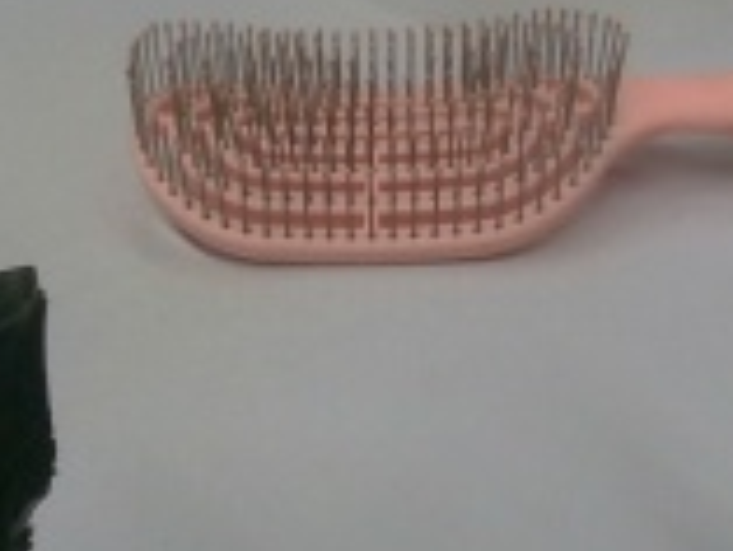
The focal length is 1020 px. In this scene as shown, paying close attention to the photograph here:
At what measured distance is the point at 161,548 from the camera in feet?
0.58

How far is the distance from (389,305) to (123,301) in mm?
60

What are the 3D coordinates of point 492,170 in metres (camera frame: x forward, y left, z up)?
(0.240, -0.030, 0.025)

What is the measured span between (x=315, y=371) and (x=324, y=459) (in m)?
0.02

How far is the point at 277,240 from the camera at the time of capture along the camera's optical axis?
233mm

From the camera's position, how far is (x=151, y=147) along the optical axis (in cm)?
24.5

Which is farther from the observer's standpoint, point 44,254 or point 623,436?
point 44,254

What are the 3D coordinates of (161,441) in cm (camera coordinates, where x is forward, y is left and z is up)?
(19.7, 4.0, -3.2)

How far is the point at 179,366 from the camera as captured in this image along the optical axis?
212mm

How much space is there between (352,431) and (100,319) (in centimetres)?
6.6

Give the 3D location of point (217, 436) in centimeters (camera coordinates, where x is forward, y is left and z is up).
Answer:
(19.7, 2.9, -3.1)

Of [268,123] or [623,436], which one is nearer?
[623,436]

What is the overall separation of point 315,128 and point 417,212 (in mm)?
37

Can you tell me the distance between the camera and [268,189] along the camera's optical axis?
0.24 m

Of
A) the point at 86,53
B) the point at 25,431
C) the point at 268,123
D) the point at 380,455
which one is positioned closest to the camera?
the point at 25,431

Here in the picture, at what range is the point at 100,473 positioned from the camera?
19.2 cm

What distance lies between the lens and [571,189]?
0.23m

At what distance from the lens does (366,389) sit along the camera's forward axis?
8.04 inches

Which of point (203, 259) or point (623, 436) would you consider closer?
point (623, 436)

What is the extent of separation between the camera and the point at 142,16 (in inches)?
13.30

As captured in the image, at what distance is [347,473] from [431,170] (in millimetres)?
83

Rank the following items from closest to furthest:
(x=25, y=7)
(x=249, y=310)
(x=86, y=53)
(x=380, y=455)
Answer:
(x=380, y=455), (x=249, y=310), (x=86, y=53), (x=25, y=7)

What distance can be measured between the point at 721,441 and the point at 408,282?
0.07 meters
